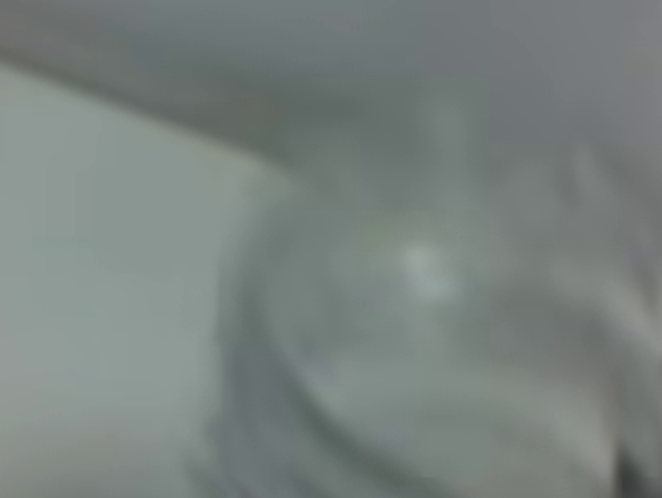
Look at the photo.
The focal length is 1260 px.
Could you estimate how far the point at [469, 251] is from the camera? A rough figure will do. ~32 centimetres
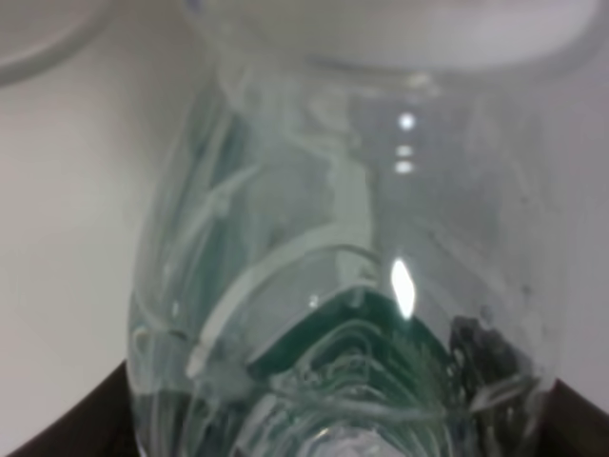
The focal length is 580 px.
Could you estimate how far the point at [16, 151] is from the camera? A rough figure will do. ~19 centimetres
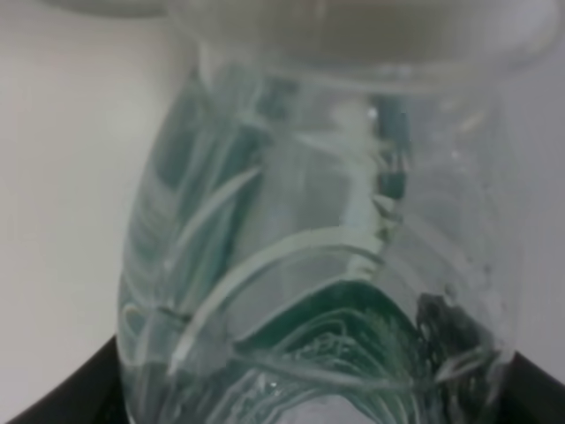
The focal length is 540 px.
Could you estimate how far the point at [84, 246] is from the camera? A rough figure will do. ~22 centimetres
